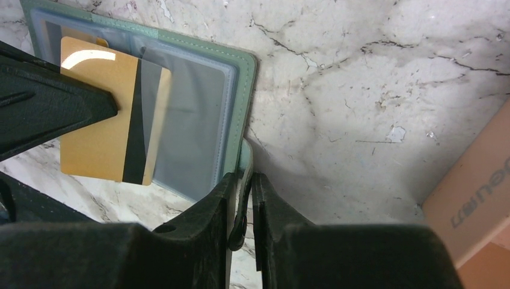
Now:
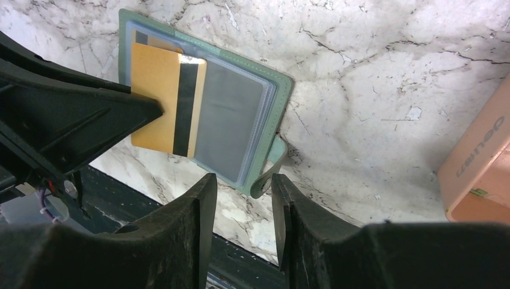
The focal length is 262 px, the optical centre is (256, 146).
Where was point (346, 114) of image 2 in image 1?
[313, 132]
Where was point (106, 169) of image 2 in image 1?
[39, 186]
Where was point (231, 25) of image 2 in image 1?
[163, 15]
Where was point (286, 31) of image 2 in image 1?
[233, 25]
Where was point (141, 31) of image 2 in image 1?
[51, 21]
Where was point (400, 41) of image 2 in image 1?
[379, 41]
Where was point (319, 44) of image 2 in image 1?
[275, 42]
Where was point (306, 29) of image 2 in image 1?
[258, 22]
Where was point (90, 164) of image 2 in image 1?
[19, 178]
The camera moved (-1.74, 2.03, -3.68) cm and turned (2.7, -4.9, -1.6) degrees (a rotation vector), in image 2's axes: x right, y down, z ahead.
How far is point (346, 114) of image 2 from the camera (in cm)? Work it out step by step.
Match in image 1: (313, 132)
Lens distortion: small
Corrected for the turn = (313, 132) rotated by (-2.7, 4.9, 1.6) degrees = (337, 146)
Shift in y = 146 - 114 = 32 px
Pixels from centre = 146 - 146 = 0 px
Depth = (focal length × move down - pixels from centre × move ahead) / shift = (262 × 2.03 - 0 × (-3.68)) / 32 = (531.86 - 0) / 32 = 531.86 / 32 = 16.6 cm
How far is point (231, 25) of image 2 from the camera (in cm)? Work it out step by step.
Match in image 1: (163, 15)
Lens distortion: small
Corrected for the turn = (163, 15) rotated by (-2.7, 4.9, 1.6) degrees = (193, 31)
Shift in x = 193 - 231 = -38 px
Pixels from centre = 193 - 256 = -63 px
Depth = (focal length × move right - pixels from centre × move ahead) / shift = (262 × (-1.74) - (-63) × (-3.68)) / (-38) = (-455.88 - 231.84) / (-38) = -687.72 / (-38) = 18.1 cm
